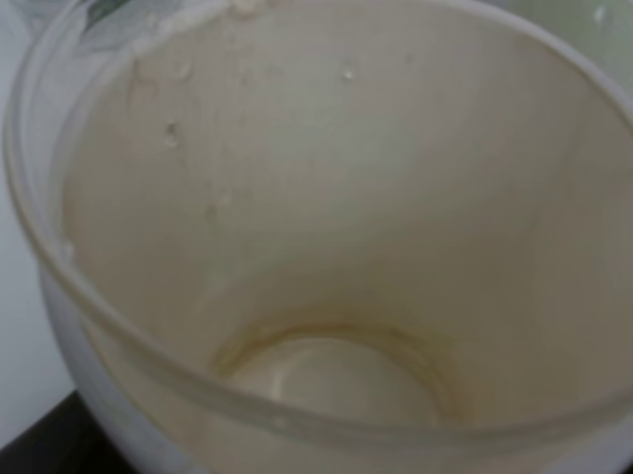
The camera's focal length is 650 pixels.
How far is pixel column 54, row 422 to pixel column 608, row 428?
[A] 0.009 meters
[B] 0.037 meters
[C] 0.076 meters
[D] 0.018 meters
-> C
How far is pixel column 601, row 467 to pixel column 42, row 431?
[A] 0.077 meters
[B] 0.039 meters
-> A
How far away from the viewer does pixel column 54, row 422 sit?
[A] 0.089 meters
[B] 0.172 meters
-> A
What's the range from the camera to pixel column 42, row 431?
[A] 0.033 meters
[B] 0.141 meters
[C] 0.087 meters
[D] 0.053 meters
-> C
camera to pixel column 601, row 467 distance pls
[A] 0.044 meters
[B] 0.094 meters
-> B
